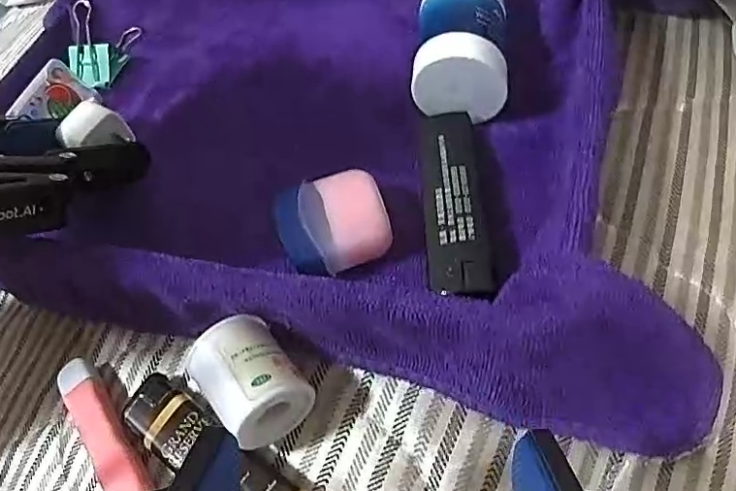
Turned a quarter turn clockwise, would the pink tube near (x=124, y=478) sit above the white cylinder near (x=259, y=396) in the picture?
yes
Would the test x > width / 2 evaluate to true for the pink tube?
no
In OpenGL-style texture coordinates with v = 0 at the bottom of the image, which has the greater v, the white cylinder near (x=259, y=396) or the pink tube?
the white cylinder
